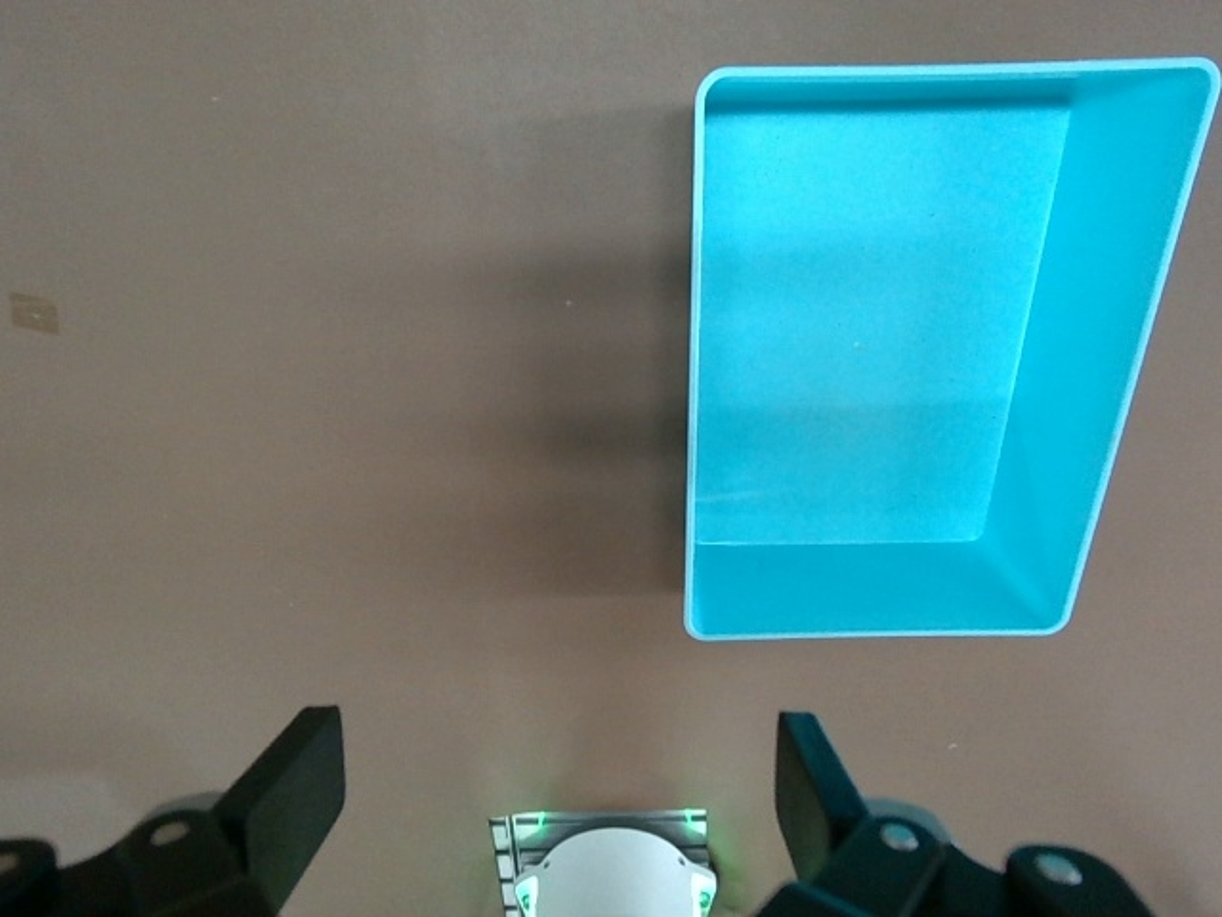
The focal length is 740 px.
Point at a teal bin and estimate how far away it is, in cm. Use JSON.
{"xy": [930, 247], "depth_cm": 46.1}
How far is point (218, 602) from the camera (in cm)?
57.2
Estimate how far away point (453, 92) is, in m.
0.43
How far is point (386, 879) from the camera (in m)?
0.70
